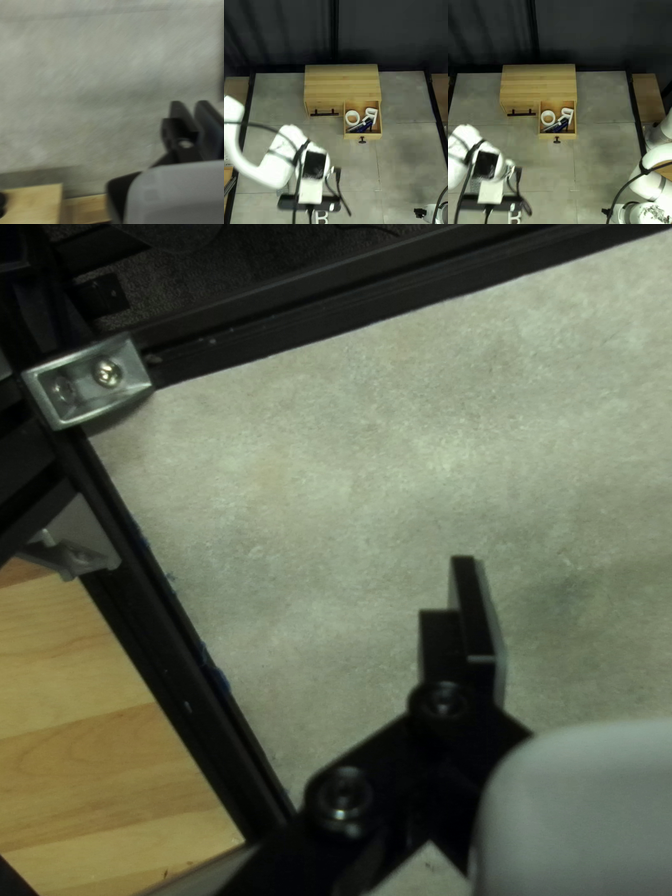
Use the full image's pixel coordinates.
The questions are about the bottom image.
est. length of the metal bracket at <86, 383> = 3.4 centimeters.
